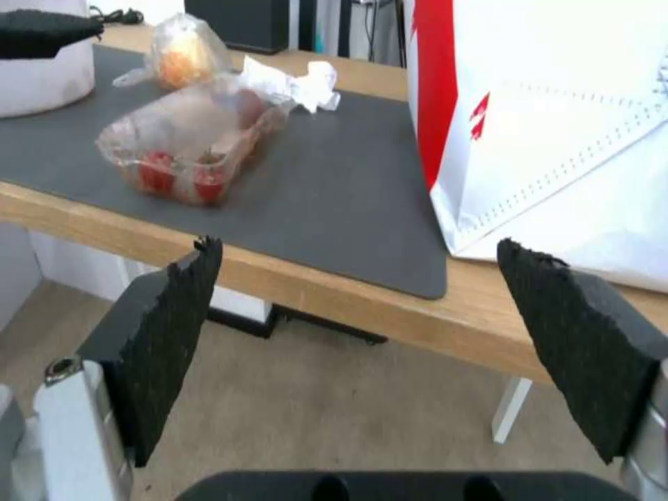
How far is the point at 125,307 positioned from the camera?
0.284 feet

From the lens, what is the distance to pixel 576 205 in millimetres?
223

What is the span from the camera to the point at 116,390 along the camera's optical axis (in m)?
0.073

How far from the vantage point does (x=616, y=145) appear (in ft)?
0.677

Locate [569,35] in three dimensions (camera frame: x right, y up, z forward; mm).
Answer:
(137, 94, 196)

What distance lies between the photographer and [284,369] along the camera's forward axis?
113.2 centimetres

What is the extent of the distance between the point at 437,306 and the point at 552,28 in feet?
0.465

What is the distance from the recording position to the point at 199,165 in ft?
0.859

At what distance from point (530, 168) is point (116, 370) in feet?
0.781

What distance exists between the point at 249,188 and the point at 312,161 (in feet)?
0.259

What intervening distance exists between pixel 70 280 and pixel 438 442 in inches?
57.24

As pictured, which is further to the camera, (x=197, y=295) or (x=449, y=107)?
(x=449, y=107)

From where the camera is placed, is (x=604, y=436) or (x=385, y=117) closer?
(x=604, y=436)

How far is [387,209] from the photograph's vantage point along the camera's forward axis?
0.994 feet

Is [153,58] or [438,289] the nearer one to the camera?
[438,289]

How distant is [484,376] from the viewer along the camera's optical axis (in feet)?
3.978

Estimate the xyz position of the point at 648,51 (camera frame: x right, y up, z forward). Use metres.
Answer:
(0.178, 0.085, 0.191)
